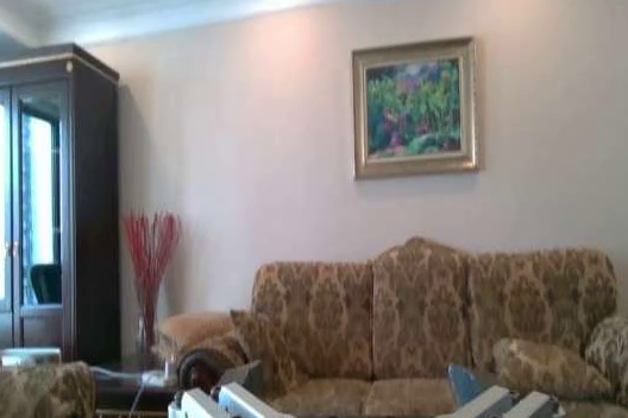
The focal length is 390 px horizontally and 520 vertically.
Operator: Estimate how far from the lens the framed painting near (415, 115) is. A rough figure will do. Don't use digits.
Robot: Nine feet
